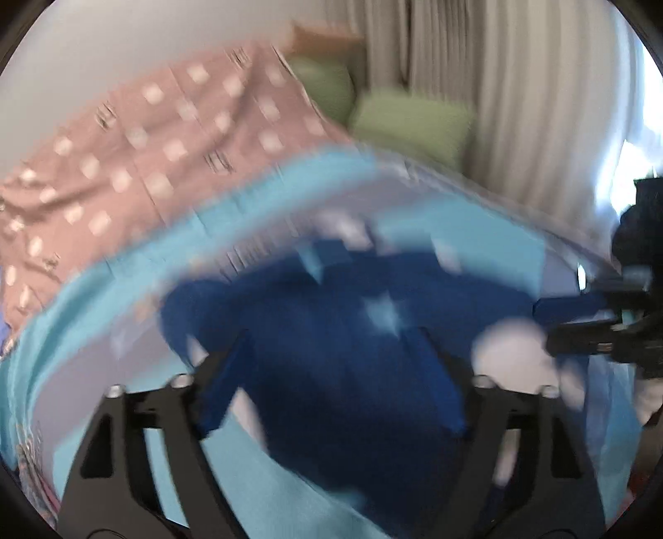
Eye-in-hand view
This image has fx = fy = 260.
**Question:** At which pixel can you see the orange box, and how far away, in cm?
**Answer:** I don't see any orange box in this image.

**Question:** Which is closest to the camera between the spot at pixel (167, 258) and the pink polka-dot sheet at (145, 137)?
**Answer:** The spot at pixel (167, 258)

